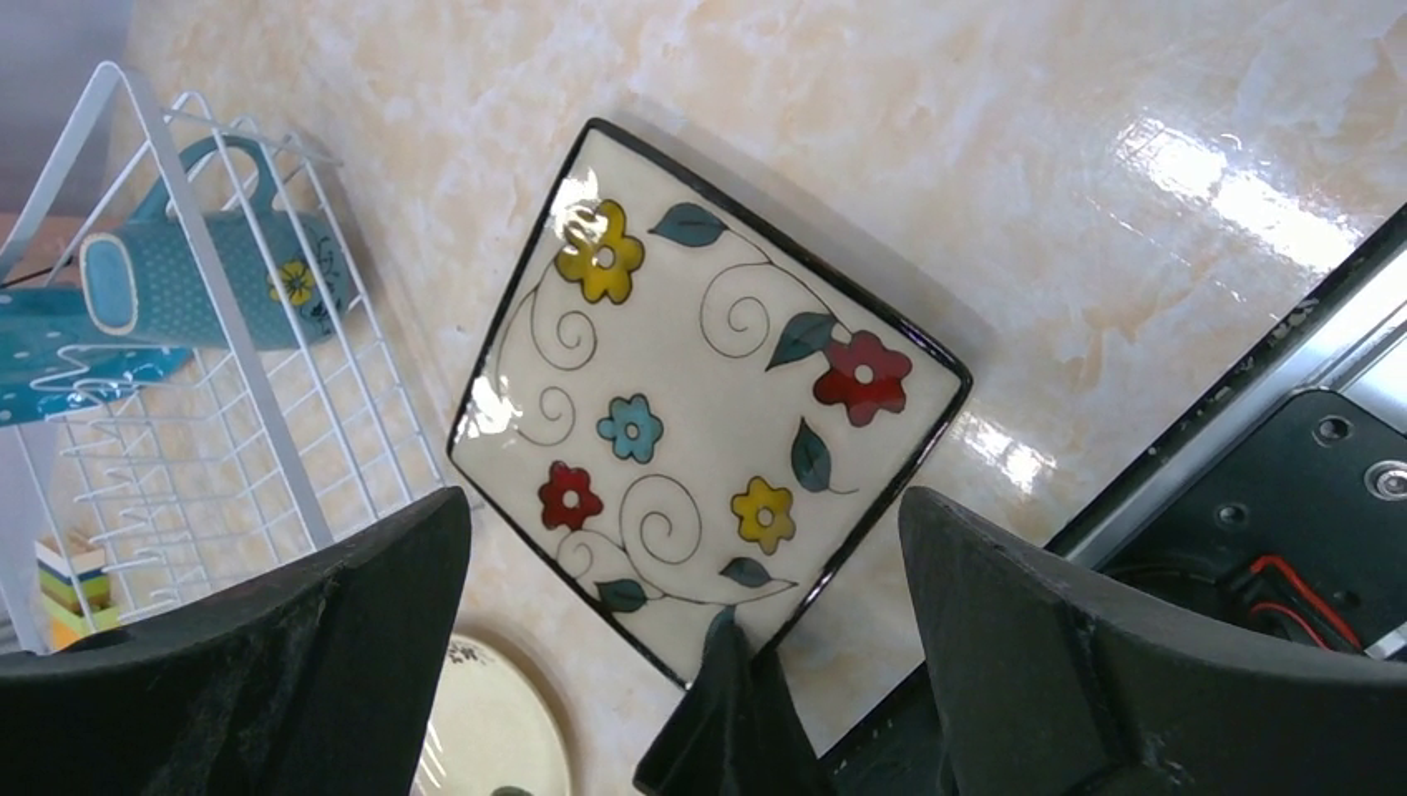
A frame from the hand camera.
Query: Width across the square flowered plate, please. (Unit: cm) Reply in plain English.
Result: 21.2 cm
Query: I'd like the distance from the camera to the blue cup. (Unit: cm) Reply in plain English.
Result: It's roughly 34.0 cm from the lens.
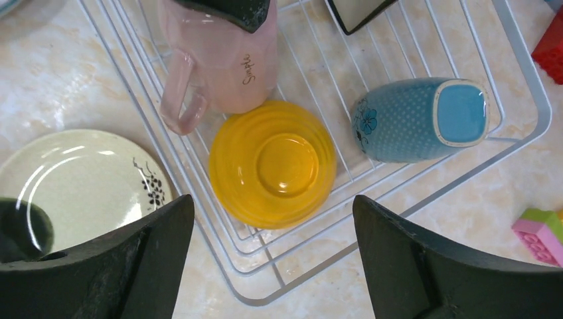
Query: Width across the blue cup located at x=421, y=116, please. (Unit: cm) Reply in plain English.
Result: 6.8 cm
Query: I'd like the distance from the camera to the dish rack. (Unit: cm) Reply in plain English.
Result: It's roughly 34.7 cm from the lens.
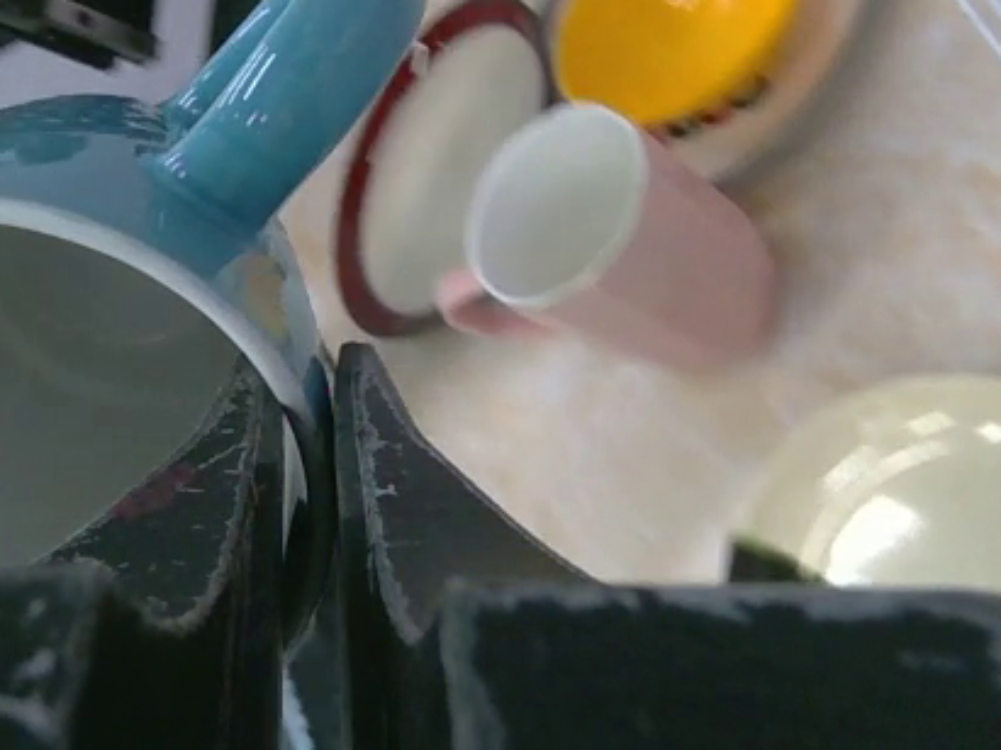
Query: Width across the pink cup, please. (Unit: cm) Reply in plain English.
Result: 8.0 cm
Query: I'd like the distance from the camera to the white plate located at x=951, y=480. (Unit: cm) Reply in plain English.
Result: It's roughly 34.9 cm from the lens.
